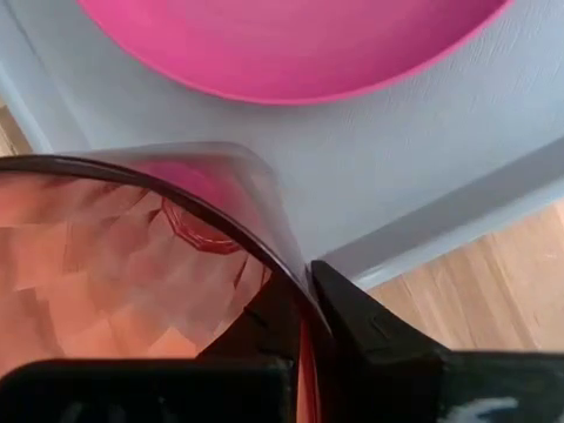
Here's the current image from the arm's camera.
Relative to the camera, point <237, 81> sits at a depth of 184 mm.
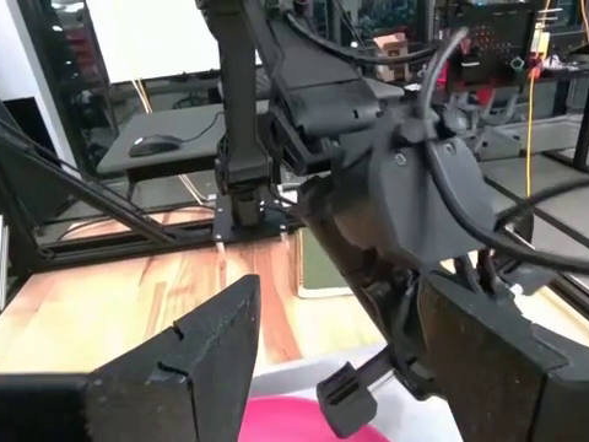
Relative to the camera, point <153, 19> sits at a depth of 2704 mm.
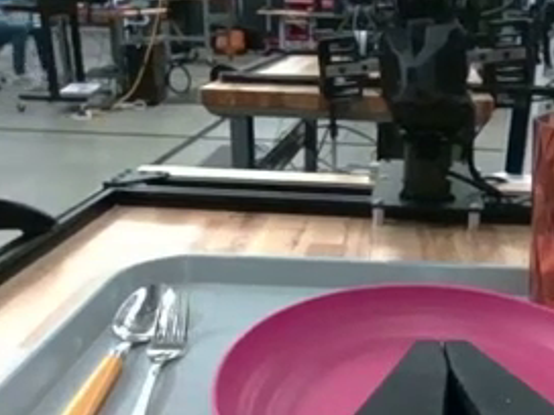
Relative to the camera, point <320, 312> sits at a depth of 459 mm.
